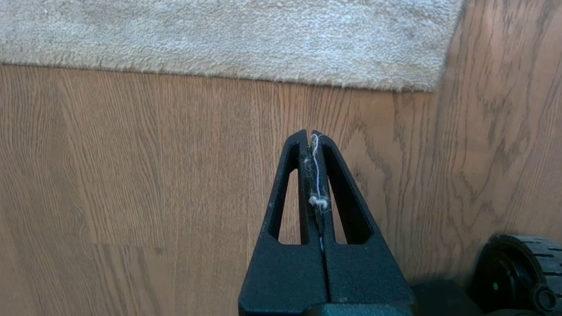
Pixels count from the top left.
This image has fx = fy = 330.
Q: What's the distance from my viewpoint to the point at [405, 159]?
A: 45.7 cm
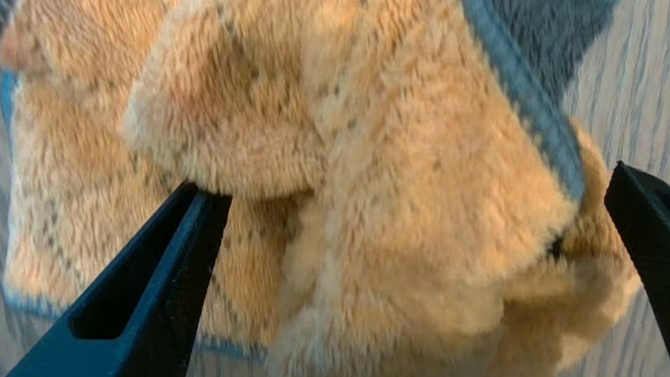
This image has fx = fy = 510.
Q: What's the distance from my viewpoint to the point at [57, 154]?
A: 13.0 cm
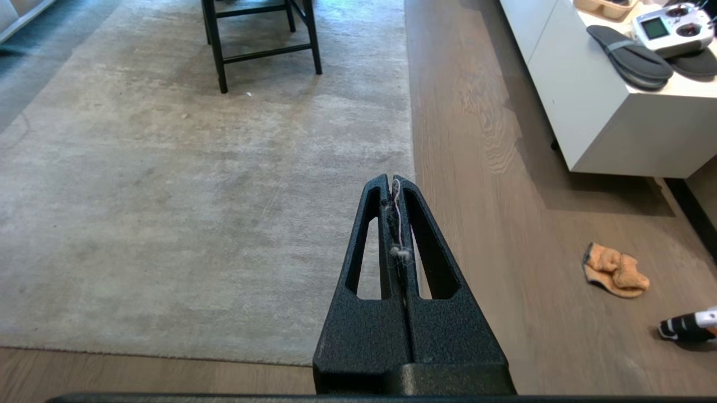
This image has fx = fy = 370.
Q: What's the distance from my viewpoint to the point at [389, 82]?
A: 152.8 cm
